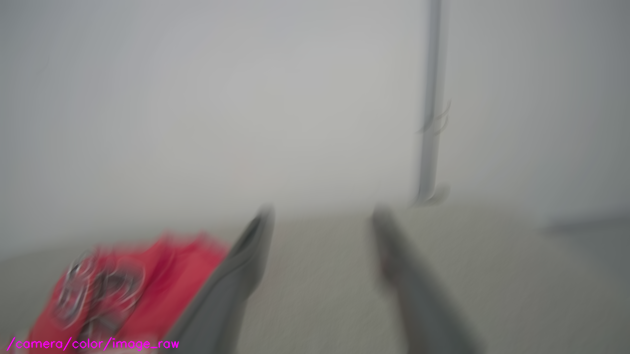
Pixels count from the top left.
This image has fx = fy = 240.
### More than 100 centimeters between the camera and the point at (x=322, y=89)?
No

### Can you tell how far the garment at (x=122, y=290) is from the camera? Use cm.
Around 23.6 centimeters

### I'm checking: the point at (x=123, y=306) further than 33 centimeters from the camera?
No

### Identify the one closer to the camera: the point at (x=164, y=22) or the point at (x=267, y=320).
The point at (x=267, y=320)

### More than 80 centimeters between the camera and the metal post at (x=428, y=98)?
No

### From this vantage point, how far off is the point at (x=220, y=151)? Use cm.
Around 55.7 centimeters

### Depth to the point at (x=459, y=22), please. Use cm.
Around 51.2 centimeters

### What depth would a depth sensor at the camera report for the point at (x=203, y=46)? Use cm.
Around 47.6 centimeters

